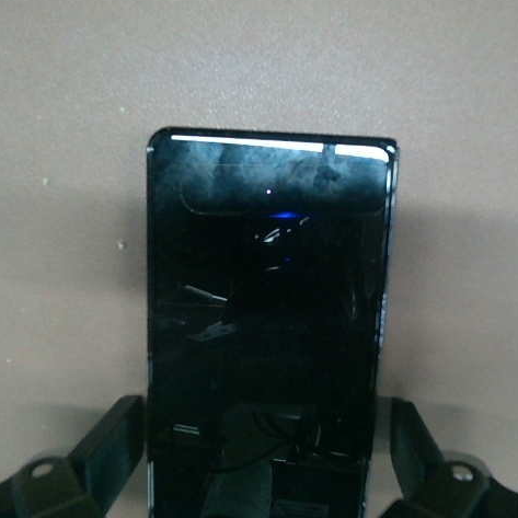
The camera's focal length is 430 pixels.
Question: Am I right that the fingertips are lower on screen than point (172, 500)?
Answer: no

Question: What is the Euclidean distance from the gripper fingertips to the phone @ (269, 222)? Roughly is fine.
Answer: approx. 8 cm

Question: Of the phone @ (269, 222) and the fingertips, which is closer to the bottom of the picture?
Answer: the fingertips

